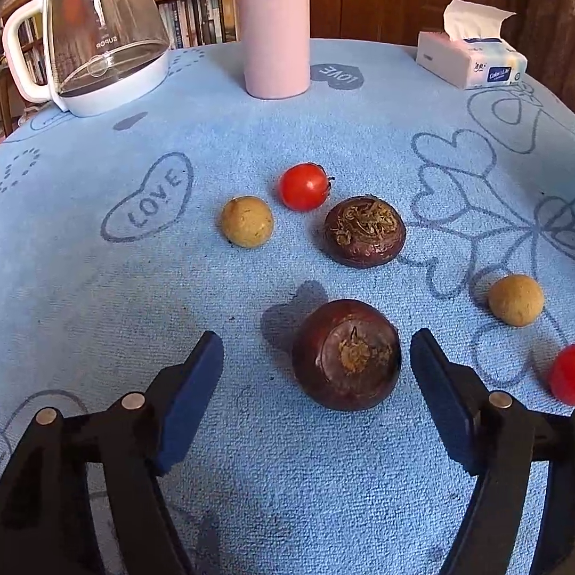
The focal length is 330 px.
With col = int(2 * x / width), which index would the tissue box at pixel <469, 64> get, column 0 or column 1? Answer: column 1
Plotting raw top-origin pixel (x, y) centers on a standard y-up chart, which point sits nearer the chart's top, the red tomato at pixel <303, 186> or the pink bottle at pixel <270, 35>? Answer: the red tomato
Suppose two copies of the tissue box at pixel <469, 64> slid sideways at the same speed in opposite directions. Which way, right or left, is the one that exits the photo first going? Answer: right
